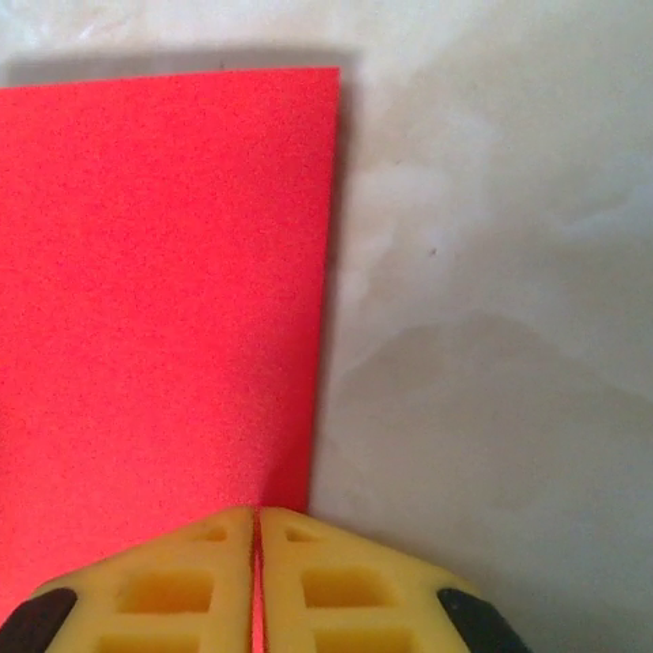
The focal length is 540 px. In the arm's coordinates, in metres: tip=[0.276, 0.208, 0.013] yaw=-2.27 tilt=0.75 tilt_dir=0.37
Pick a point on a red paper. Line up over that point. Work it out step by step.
Red paper: pixel (128, 227)
Going straight down, the gripper lands at: (272, 526)
Gap right in the image ~ -0.025 m
Gap up in the image ~ 0.053 m
Image right, in the arm's axes = (cos(yaw), sin(yaw)) = (cos(-2.27), sin(-2.27)) = (-0.644, -0.765)
Image up, in the arm's axes = (-sin(yaw), cos(yaw)) = (0.765, -0.644)
Move = gap right * image right + gap up * image up = -0.025 * (-0.644, -0.765) + 0.053 * (0.765, -0.644) = (0.057, -0.015) m
Target = tip + move = (0.276, 0.208) + (0.057, -0.015) = (0.333, 0.193) m
Length of the move = sqrt(0.057**2 + (-0.015)**2) = 0.059 m
Already lined up (within 0.02 m)? 0.059 >= 0.02, so no
